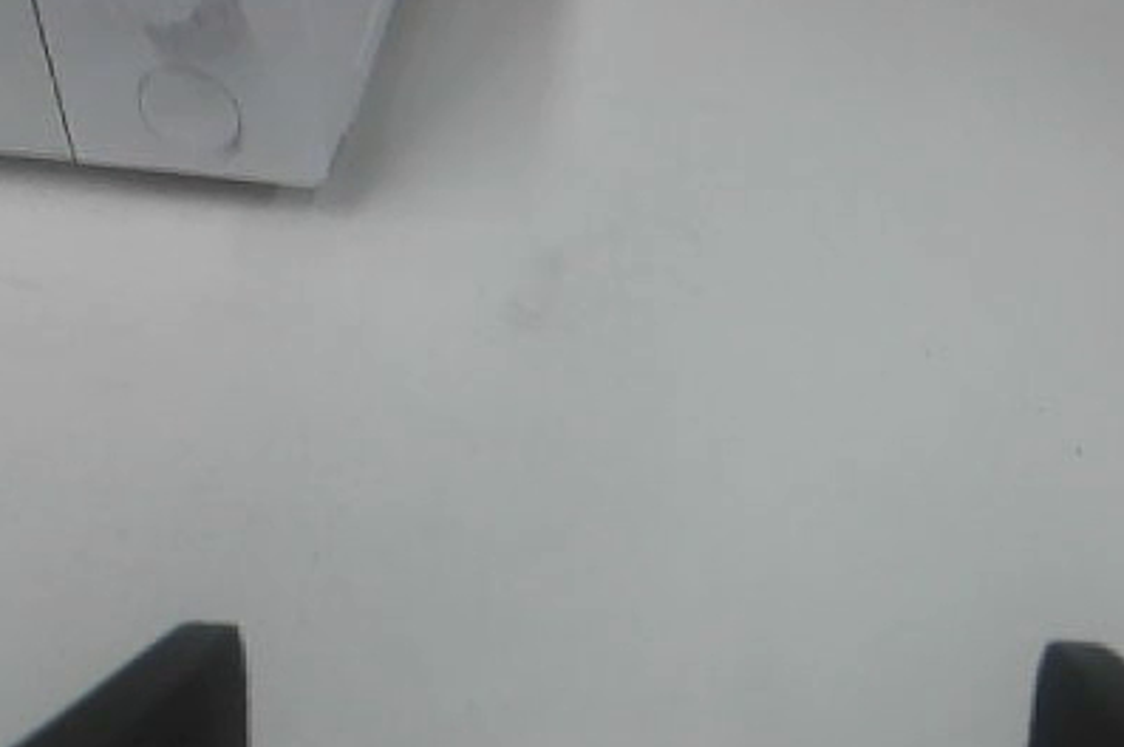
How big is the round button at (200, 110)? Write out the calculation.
True size ≈ 3.5 cm
Endpoints: (142, 110), (239, 110)
Apparent size = 239 − 142 = 97 px
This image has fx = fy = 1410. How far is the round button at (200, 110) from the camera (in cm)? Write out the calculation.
Distance from the camera = focal length × true size ÷ apparent size = 1410 × 3.5 ÷ 97 = 50.9 cm
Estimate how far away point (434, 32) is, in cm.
62.6
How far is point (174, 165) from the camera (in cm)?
52.4
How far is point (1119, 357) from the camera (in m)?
0.52
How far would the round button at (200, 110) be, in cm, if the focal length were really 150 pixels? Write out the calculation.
Distance from the camera = focal length × true size ÷ apparent size = 150 × 3.5 ÷ 97 = 5.4 cm
